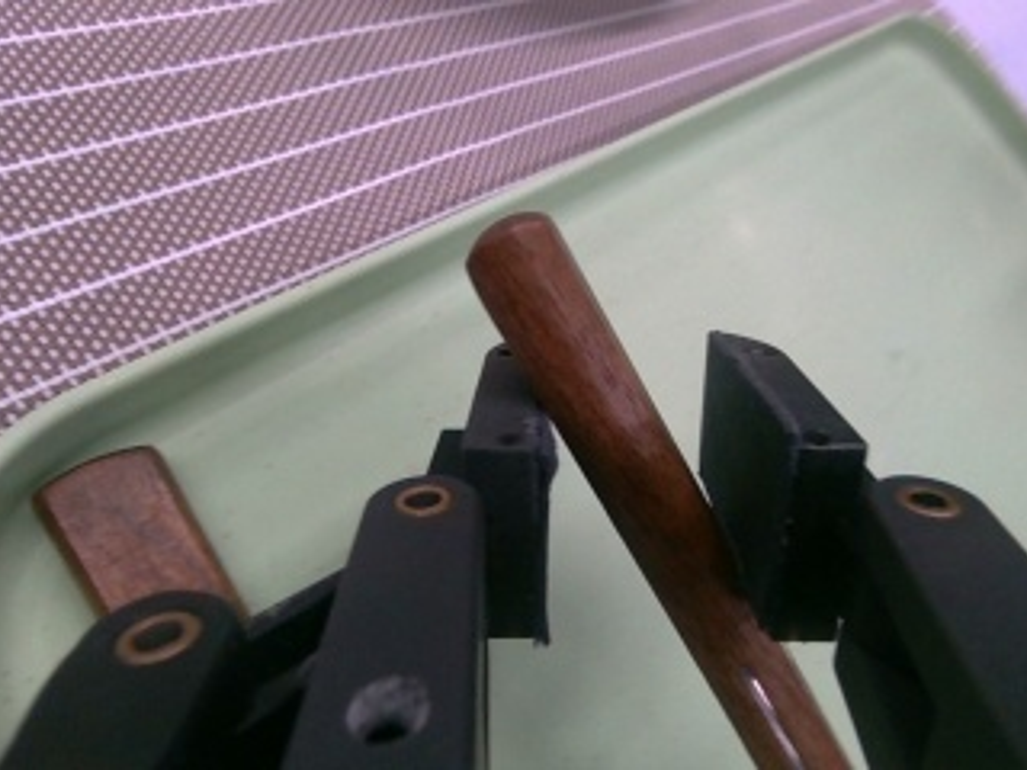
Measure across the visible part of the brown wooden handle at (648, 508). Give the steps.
True size ≈ 1.1 cm
Endpoints: (617, 526), (696, 482)
Size in the image = sqrt((696 - 617)^2 + (526 - 482)^2) = 90 px
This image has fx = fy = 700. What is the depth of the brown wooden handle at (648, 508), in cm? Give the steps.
Depth = focal length * true size / size in the image = 700 * 1.1 / 90 = 8.6 cm
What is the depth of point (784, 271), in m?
0.20
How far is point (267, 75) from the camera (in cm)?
15.0
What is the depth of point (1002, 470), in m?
0.21
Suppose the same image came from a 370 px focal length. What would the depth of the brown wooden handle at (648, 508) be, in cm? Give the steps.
Depth = focal length * true size / size in the image = 370 * 1.1 / 90 = 4.5 cm
